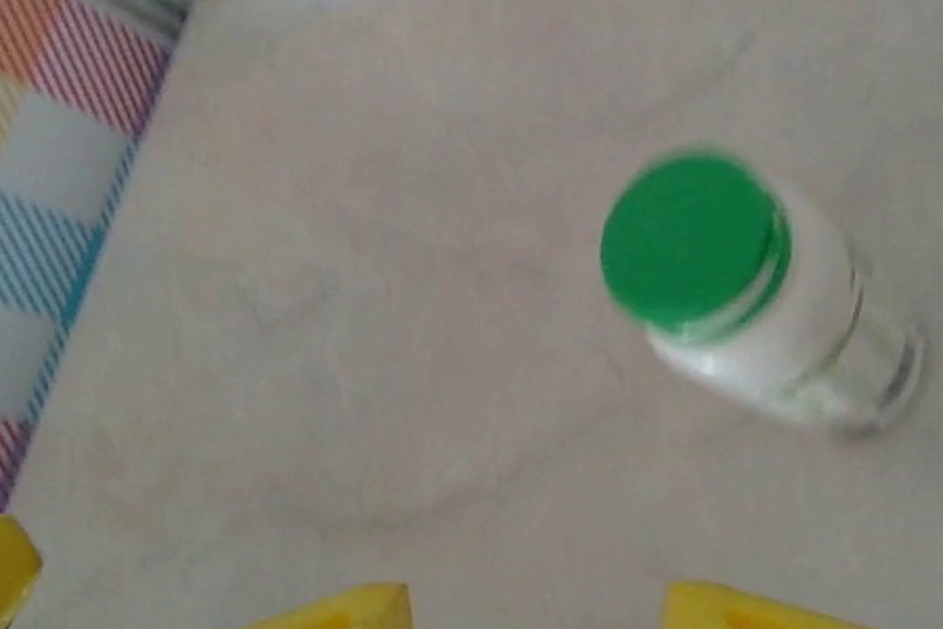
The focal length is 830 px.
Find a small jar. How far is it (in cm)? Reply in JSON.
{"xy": [749, 290], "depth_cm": 16.5}
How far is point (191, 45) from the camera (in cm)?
66.2
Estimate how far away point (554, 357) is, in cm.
32.6
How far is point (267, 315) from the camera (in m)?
0.467
